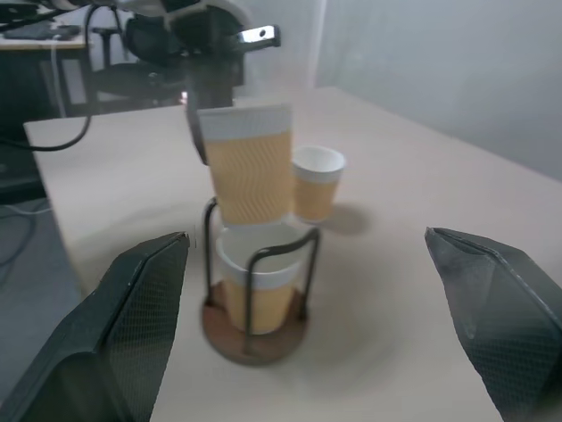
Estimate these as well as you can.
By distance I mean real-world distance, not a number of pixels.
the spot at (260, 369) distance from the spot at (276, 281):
9 cm
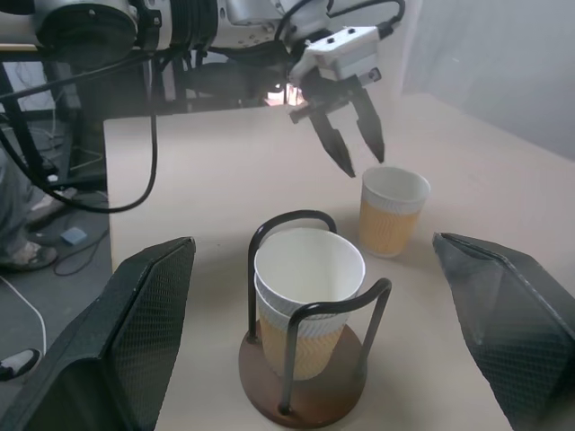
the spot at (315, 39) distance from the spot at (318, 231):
19 cm
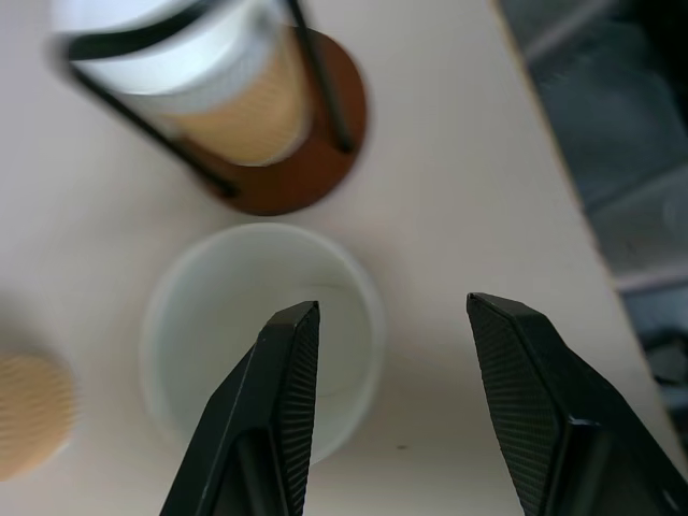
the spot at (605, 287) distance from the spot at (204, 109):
19 cm
